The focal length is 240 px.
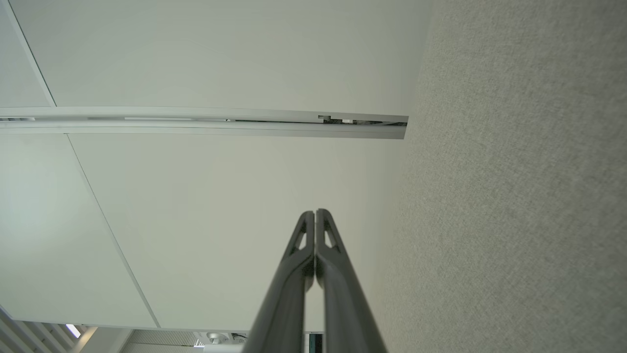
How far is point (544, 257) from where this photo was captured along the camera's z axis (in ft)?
0.447

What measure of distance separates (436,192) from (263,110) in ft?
1.755

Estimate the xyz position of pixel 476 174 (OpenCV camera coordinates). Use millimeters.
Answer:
(135, -17, 200)

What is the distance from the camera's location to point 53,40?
0.584m

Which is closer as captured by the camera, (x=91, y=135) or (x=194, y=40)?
(x=194, y=40)

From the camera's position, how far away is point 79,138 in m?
0.702

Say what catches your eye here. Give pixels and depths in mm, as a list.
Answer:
- table (514, 196): 160 mm

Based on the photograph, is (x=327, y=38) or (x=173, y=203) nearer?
(x=327, y=38)

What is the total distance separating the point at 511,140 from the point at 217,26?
0.662 meters

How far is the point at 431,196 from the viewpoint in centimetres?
27.4

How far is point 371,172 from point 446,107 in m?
0.475

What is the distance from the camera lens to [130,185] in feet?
2.534

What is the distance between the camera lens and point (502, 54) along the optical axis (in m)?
0.178

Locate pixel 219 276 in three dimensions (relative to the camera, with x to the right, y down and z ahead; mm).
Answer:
(-371, 315, 939)

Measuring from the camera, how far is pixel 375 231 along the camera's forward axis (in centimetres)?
82.5

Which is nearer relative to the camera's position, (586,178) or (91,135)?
(586,178)

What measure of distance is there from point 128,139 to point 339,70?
642mm

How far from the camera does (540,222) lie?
0.140 meters
